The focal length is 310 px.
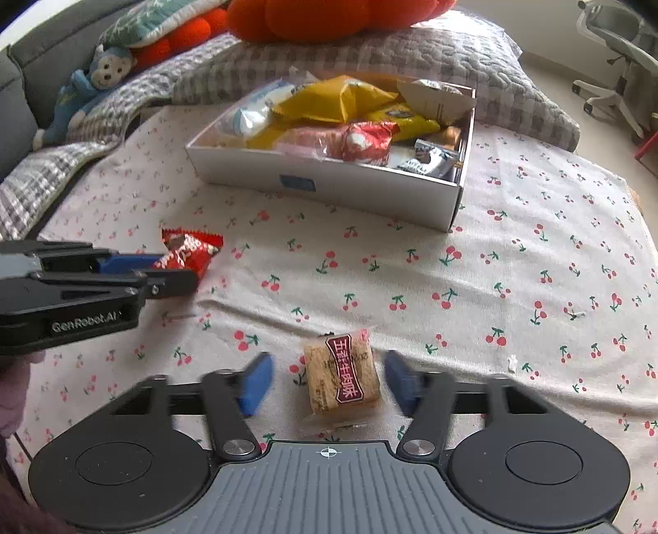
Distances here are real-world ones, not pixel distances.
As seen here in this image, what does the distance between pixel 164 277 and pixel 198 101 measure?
1.380 feet

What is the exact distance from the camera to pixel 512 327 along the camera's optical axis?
174 mm

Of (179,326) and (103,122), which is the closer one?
(179,326)

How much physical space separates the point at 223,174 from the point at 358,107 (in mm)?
147

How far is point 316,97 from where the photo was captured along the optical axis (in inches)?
9.43

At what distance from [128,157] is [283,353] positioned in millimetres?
425

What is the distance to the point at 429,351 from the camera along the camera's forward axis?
0.17 meters

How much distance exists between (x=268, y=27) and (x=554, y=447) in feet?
1.65

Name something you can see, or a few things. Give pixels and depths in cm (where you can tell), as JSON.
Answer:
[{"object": "red snack", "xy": [193, 250], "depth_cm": 20.3}, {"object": "brown biscuit pack", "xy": [341, 374], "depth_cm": 15.1}, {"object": "blue monkey plush", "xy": [90, 90]}]

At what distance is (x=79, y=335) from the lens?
10.0 cm

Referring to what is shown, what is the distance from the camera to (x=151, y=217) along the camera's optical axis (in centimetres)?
28.4

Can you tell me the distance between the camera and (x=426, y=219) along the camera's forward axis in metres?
0.22

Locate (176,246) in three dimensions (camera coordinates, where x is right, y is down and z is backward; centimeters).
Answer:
(-11.0, -2.7, -20.0)

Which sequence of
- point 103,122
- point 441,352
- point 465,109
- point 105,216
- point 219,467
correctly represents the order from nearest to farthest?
1. point 219,467
2. point 441,352
3. point 465,109
4. point 105,216
5. point 103,122

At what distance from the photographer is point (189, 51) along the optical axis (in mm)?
526

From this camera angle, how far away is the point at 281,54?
354mm

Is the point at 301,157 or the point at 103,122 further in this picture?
the point at 103,122

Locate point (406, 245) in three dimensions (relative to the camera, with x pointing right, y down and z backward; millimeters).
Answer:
(56, -28, -218)
